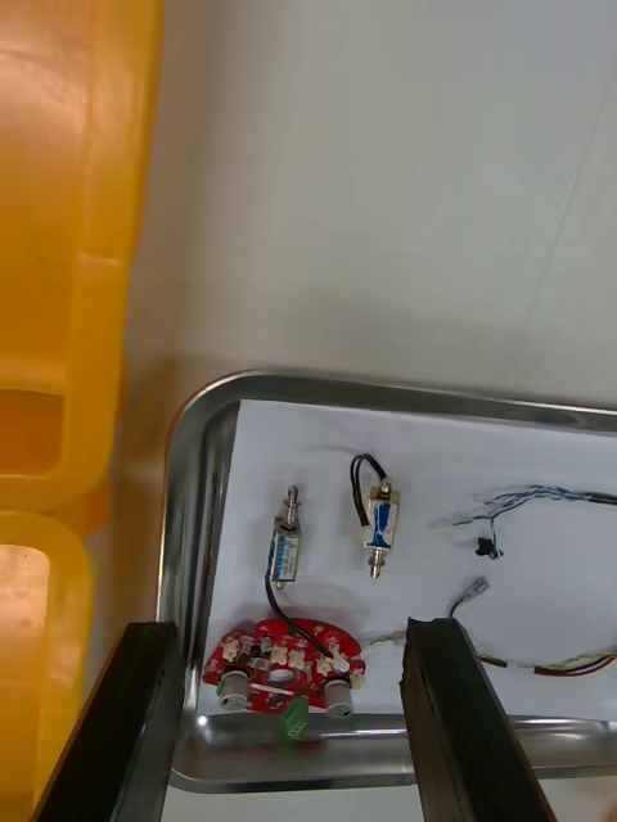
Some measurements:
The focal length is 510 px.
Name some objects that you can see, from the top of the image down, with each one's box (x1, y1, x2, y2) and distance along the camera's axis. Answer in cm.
- yellow plastic bin: [0, 0, 162, 511], 19.2 cm
- metal tray: [157, 372, 617, 792], 30.3 cm
- white paper sheet: [207, 402, 617, 719], 31.9 cm
- small metal solenoid: [364, 477, 400, 579], 26.9 cm
- blue wire bundle: [452, 484, 617, 559], 28.9 cm
- small metal solenoid: [270, 485, 302, 590], 25.9 cm
- yellow plastic bin: [0, 512, 93, 822], 20.7 cm
- red circuit board: [202, 619, 365, 713], 28.9 cm

